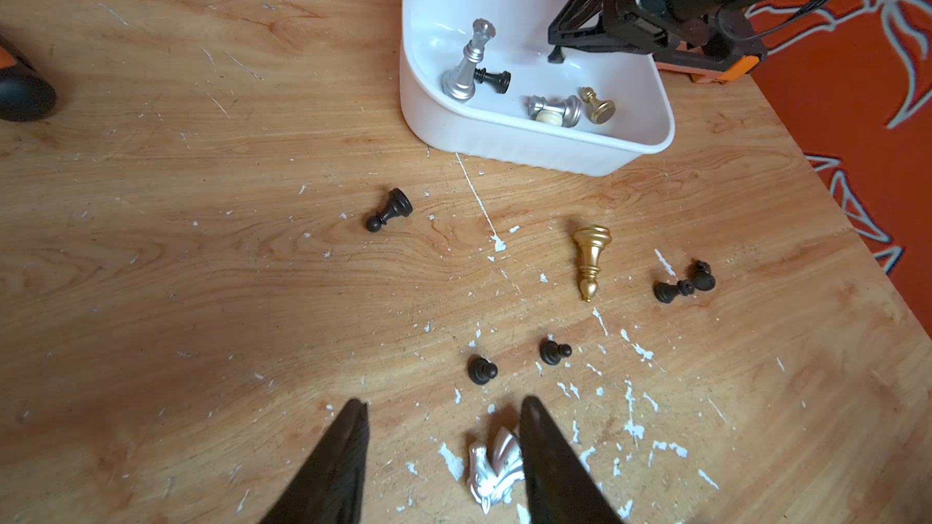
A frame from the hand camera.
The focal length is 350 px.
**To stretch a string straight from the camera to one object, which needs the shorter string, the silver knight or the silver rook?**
the silver knight

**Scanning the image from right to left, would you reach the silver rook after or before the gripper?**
before

